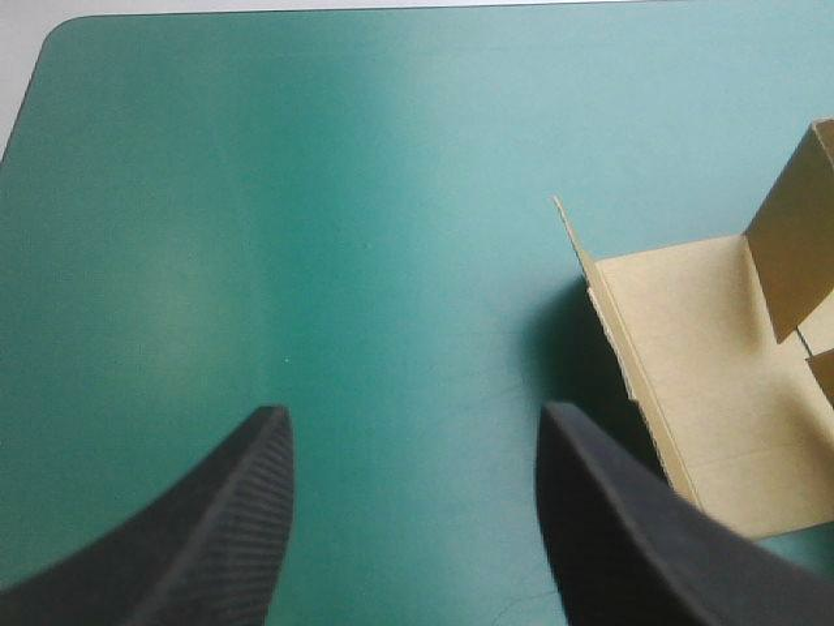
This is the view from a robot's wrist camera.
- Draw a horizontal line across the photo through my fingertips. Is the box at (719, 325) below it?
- No
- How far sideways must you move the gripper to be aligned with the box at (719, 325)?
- Right 18.4 centimeters
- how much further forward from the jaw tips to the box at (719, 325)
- 25.0 centimeters
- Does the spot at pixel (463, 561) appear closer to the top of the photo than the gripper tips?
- No
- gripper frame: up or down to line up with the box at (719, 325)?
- Down
